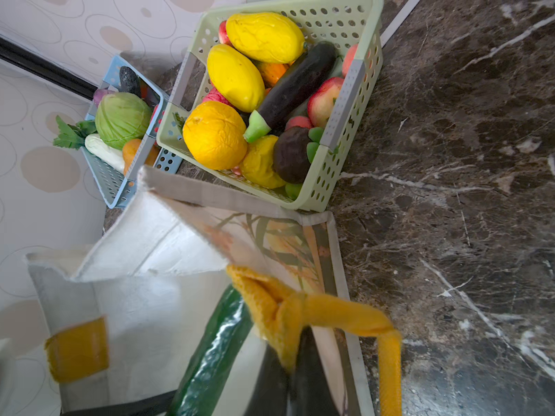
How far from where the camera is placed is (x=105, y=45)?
0.544m

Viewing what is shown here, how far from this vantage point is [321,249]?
0.270m

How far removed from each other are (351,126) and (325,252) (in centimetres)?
14.0

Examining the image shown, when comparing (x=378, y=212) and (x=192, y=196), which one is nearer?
(x=192, y=196)

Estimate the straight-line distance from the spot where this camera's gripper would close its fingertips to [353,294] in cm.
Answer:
18.6

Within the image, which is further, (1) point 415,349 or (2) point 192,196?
(1) point 415,349

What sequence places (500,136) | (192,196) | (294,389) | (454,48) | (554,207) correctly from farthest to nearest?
(454,48)
(500,136)
(554,207)
(192,196)
(294,389)

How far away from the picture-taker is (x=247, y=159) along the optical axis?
0.291 m

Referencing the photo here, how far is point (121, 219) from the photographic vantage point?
4.84 inches

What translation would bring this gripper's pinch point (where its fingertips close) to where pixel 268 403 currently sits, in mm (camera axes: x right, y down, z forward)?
(-8, -2, -33)

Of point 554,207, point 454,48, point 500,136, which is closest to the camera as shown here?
point 554,207

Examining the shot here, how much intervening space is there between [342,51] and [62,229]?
72.9 cm

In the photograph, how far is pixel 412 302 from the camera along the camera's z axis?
22.5 centimetres

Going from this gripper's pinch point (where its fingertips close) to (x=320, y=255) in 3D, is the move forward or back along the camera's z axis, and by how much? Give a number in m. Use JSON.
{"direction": "forward", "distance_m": 0.173}

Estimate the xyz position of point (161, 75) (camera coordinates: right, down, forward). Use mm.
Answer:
(-285, -307, 595)

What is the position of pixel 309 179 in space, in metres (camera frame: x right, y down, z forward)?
(0.031, -0.025, 0.219)

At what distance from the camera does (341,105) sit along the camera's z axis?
21.1 centimetres

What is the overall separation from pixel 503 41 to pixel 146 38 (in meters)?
0.615

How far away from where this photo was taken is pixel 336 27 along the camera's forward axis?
26.4 centimetres

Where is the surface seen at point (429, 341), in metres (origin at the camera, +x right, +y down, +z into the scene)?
(0.145, 0.119, 0.212)

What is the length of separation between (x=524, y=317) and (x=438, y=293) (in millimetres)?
62

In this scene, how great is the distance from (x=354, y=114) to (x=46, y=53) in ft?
2.417

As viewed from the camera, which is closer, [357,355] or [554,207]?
[554,207]

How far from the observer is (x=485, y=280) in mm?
196

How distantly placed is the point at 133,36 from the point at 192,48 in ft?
0.810

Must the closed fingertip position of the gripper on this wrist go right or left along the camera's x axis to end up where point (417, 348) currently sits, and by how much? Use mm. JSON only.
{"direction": "right", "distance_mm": 130}

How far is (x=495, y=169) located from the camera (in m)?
0.204
